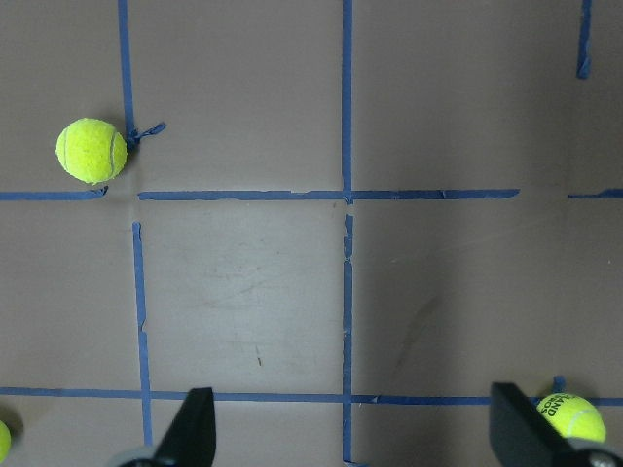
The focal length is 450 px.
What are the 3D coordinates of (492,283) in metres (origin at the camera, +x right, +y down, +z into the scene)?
(0.198, 0.057, 0.505)

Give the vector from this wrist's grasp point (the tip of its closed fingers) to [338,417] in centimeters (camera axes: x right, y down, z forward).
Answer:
(1.5, 16.2, 37.5)

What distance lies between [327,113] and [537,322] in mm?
332

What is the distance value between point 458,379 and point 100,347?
0.42 m

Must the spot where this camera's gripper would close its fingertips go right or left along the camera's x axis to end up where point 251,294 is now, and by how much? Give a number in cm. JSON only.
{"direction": "left", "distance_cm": 8.6}

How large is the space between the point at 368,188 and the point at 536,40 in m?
0.23

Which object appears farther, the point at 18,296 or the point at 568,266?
the point at 18,296

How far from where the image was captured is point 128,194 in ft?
1.67

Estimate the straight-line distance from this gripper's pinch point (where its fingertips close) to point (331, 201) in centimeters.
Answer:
35.2

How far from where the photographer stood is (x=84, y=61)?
49.1 cm

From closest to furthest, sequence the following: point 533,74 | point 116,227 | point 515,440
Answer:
point 515,440 < point 533,74 < point 116,227

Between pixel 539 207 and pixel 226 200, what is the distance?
345 millimetres

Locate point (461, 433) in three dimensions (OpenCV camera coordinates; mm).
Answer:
(173, 237, 531)

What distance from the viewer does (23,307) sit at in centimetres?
53.5

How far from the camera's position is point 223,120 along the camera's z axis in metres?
0.49

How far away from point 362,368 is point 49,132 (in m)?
0.45

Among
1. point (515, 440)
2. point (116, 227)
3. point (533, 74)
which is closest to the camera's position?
point (515, 440)

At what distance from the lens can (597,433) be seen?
18.37 inches

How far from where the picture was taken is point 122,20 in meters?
0.48

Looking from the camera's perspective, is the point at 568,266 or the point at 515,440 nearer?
the point at 515,440

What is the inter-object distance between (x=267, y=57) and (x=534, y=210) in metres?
0.33

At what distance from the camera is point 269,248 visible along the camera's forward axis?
0.51 meters

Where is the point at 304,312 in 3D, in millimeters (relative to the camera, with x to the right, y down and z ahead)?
(-13, 93, 519)

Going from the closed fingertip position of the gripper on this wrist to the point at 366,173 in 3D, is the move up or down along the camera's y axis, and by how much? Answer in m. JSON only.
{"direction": "up", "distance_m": 0.123}

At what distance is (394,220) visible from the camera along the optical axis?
50.0cm

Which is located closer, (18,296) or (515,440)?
(515,440)

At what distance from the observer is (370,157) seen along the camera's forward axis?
1.612ft
